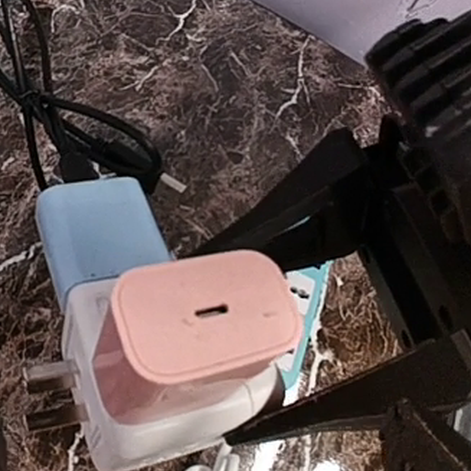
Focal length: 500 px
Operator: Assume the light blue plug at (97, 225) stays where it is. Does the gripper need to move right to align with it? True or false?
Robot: false
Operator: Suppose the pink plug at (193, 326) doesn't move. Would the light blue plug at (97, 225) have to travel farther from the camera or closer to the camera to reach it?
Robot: closer
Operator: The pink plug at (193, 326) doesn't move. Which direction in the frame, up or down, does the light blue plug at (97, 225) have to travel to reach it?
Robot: down
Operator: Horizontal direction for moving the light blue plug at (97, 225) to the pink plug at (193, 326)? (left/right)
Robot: right
